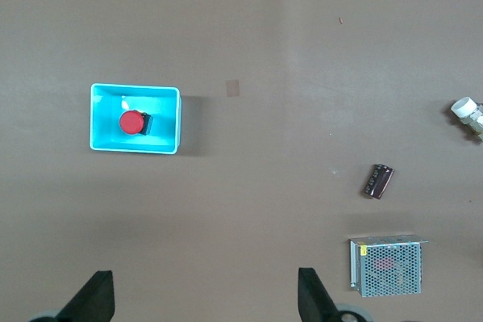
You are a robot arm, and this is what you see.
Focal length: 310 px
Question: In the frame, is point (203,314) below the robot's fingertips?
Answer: yes

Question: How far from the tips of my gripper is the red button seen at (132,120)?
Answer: 15.1 inches

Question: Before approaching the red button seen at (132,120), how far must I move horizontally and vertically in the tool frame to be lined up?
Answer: left by 5.6 inches; up by 3.7 inches

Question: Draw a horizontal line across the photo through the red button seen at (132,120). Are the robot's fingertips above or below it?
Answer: below

